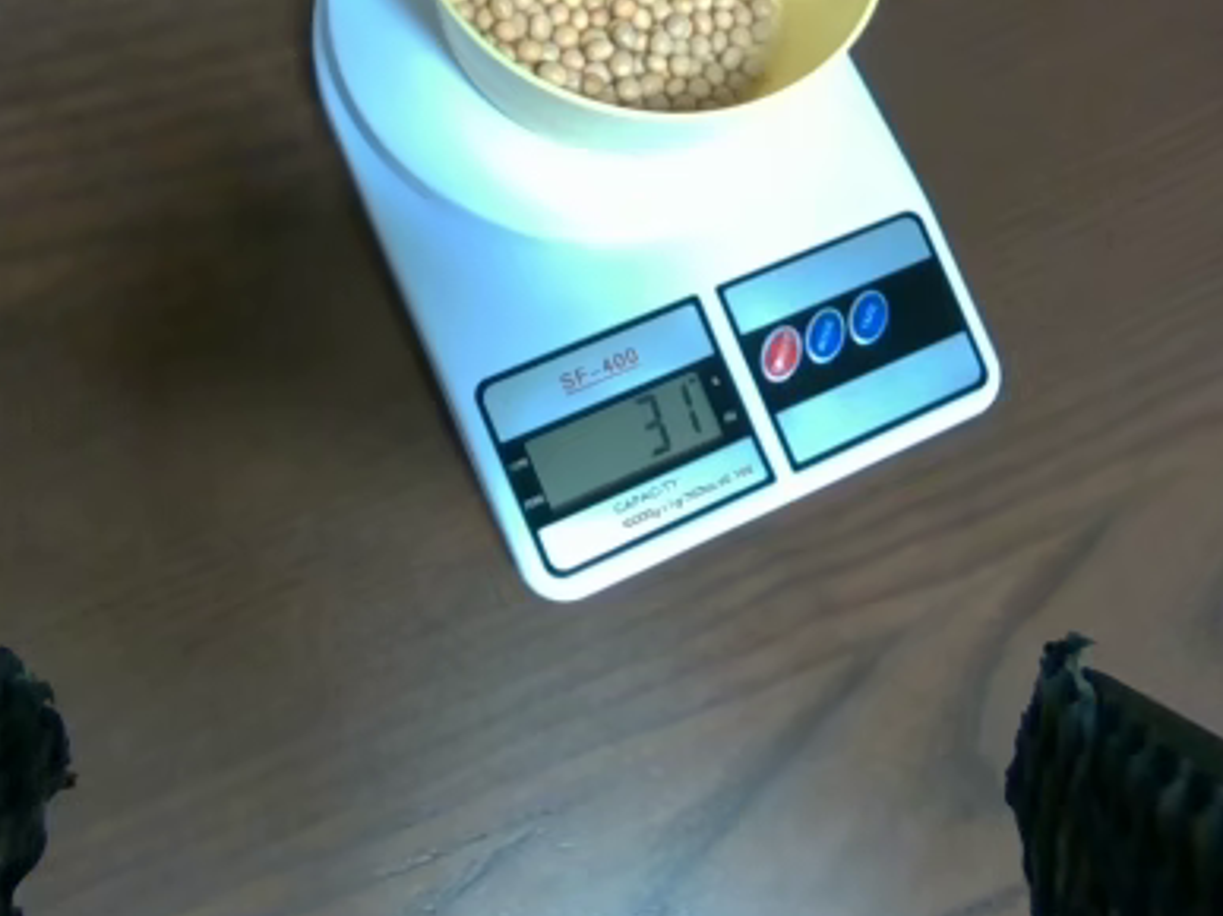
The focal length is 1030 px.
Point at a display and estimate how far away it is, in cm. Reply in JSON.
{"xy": [658, 424], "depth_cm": 27.6}
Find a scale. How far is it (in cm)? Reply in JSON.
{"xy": [696, 314], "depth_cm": 28.2}
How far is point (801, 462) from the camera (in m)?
0.282
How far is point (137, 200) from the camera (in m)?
0.292
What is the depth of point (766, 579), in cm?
28.8
